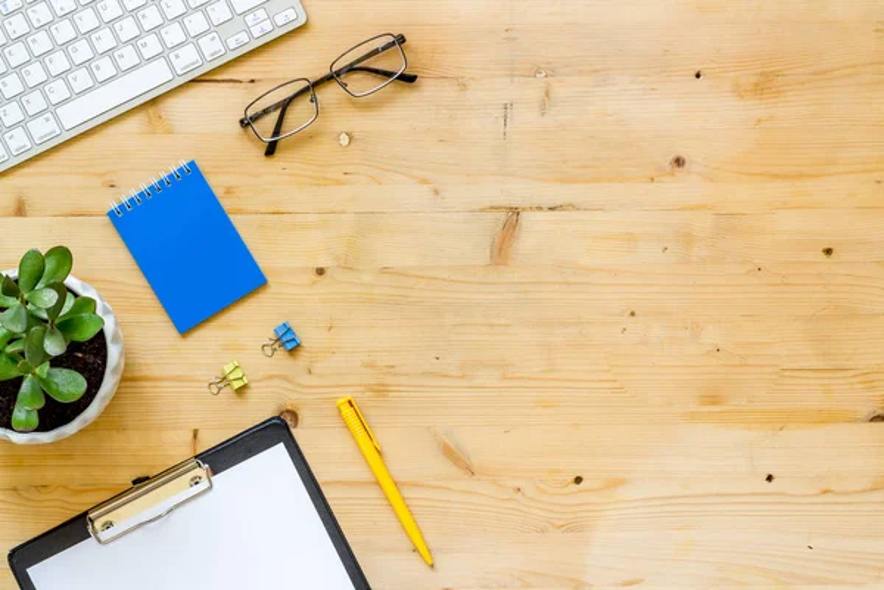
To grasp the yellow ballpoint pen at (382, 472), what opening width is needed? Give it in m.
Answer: 0.010 meters
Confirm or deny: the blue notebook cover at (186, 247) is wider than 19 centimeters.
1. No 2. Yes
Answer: 1.
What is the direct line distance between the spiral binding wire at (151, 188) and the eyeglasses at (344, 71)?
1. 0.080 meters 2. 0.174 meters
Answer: 2.
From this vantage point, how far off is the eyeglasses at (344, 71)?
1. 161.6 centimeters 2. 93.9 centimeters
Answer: 2.
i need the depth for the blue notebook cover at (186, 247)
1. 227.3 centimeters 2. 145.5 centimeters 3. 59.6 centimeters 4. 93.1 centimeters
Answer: 4.
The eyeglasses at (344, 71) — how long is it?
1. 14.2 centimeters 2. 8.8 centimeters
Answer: 1.
